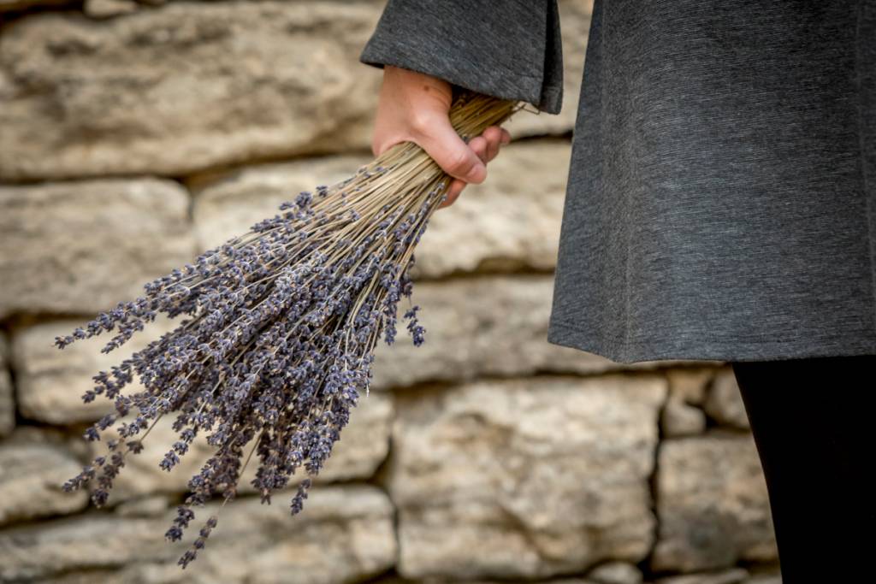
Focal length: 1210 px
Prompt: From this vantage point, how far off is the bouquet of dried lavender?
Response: 871 mm.

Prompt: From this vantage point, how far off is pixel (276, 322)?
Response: 888 mm.

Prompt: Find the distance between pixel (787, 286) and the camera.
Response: 794 mm.

